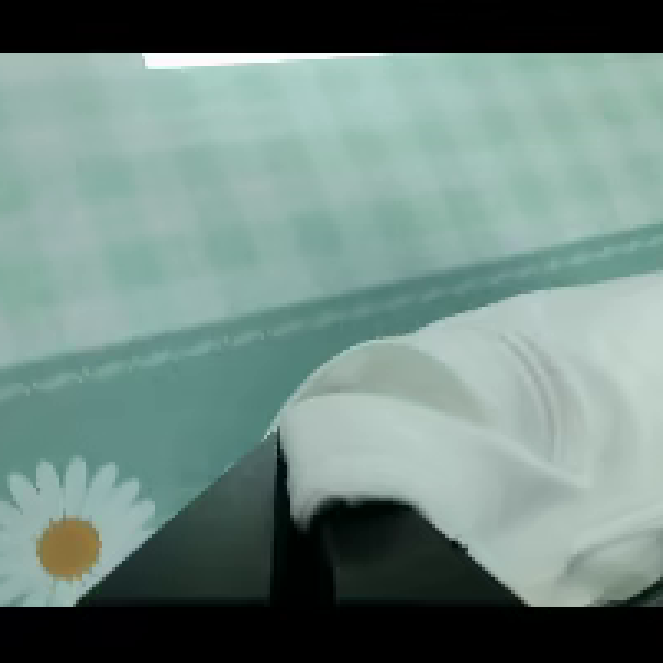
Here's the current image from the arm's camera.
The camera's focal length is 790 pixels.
Compared with pixel (100, 84), is pixel (634, 84) farther from the camera? (Y/N) -> Y
checking depth order, pixel (67, 229) or pixel (641, 268) nearer the camera? -> pixel (67, 229)
Would you say pixel (351, 166) or pixel (222, 374) is farther from the camera? -> pixel (351, 166)
Give the depth of pixel (103, 311) relative to the camera. (Unit: centimeters) -> 57.3
Estimate, in the real 3D scene, the distance from pixel (100, 84) to pixel (67, 229). (Unit: centimeters) -> 14.0
What is the distance between pixel (641, 268) and pixel (634, 84), measured point to point? (Unit: centimeters) -> 23.8
